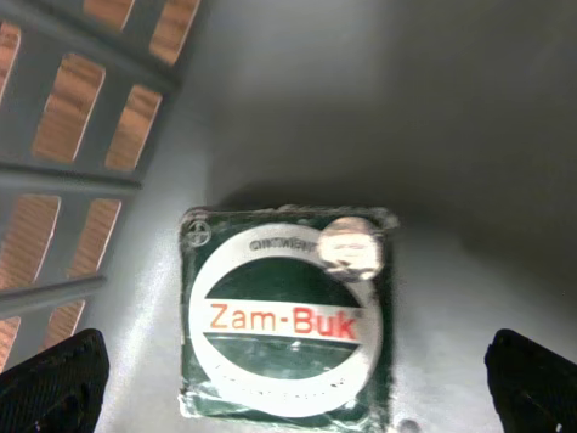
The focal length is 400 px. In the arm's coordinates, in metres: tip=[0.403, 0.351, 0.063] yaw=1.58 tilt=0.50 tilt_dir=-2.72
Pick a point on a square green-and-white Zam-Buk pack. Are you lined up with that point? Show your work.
Square green-and-white Zam-Buk pack: pixel (288, 316)
Spot straight below the gripper: (297, 341)
Gap right in the image ≈ -0.002 m
Gap up in the image ≈ 0.006 m
Image right, in the arm's axes = (cos(yaw), sin(yaw)) = (cos(1.58), sin(1.58)) = (-0.009, 1.000)
Image up, in the arm's axes = (-sin(yaw), cos(yaw)) = (-1.000, -0.009)
Move = gap right × image right + gap up × image up = -0.002 × (-0.009, 1.000) + 0.006 × (-1.000, -0.009) = (-0.006, -0.002) m
Target = tip + move = (0.403, 0.351) + (-0.006, -0.002) = (0.397, 0.349) m
Length of the move = √((-0.006)² + (-0.002)²) = 0.006 m
Lined up (within 0.02 m)? 0.006 < 0.02, so yes
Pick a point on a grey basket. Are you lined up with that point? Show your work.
Grey basket: pixel (49, 178)
Spot straight below the gripper: (297, 341)
Gap right in the image ≈ -0.060 m
Gap up in the image ≈ 0.042 m
Image right, in the arm's axes = (cos(yaw), sin(yaw)) = (cos(1.58), sin(1.58)) = (-0.009, 1.000)
Image up, in the arm's axes = (-sin(yaw), cos(yaw)) = (-1.000, -0.009)
Move = gap right × image right + gap up × image up = -0.060 × (-0.009, 1.000) + 0.042 × (-1.000, -0.009) = (-0.041, -0.060) m
Target = tip + move = (0.403, 0.351) + (-0.041, -0.060) = (0.362, 0.291) m
Length of the move = √((-0.041)² + (-0.060)²) = 0.073 m
Lined up (within 0.02 m)? 0.073 ≥ 0.02, so no
